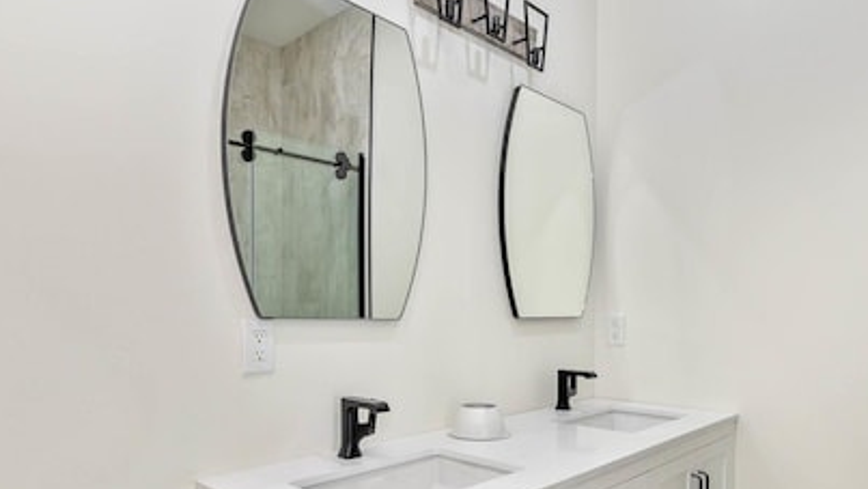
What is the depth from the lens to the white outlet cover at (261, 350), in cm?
136.2
